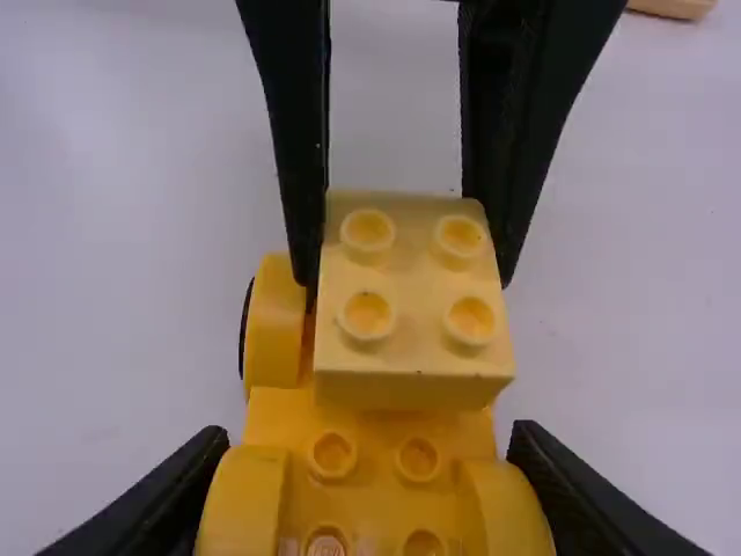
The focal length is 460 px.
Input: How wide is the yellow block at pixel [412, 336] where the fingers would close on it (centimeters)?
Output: About 3.2 centimeters
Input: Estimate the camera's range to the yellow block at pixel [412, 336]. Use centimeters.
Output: About 7.4 centimeters
